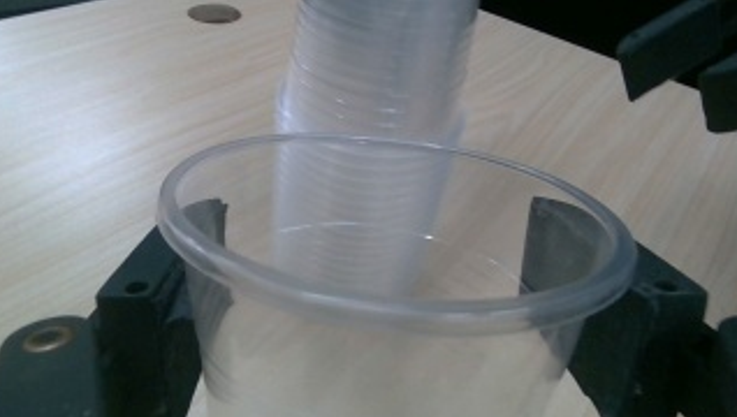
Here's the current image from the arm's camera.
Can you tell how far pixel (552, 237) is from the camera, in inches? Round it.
approx. 4 in
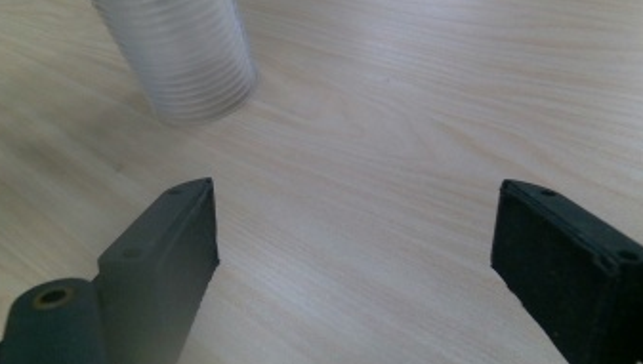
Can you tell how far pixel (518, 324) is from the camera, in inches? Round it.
approx. 6 in
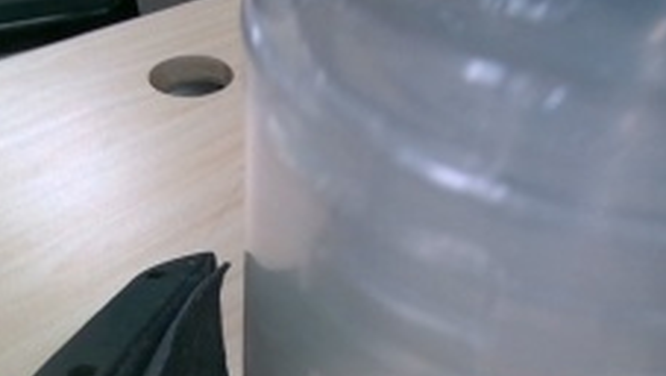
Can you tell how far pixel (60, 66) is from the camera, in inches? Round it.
approx. 16 in
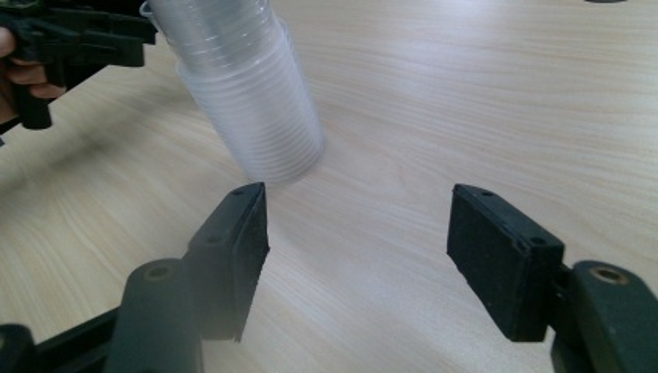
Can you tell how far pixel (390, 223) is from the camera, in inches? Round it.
approx. 8 in
